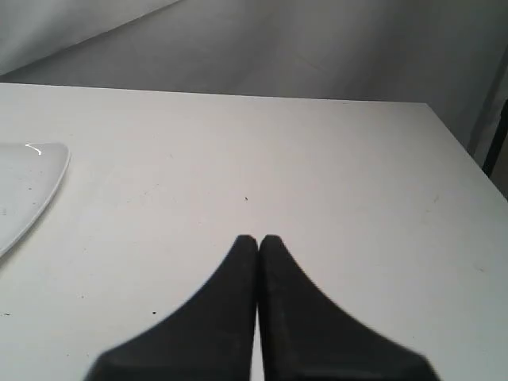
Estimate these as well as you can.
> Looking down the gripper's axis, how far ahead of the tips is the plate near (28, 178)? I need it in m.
The plate near (28, 178) is 0.300 meters ahead.
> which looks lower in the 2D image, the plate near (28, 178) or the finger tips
The finger tips are lower in the 2D image.
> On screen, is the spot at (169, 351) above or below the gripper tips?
In the picture, the spot at (169, 351) is below the gripper tips.
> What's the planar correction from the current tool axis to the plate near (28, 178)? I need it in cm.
Move the gripper 24.1 centimeters to the left and 8.0 centimeters down.
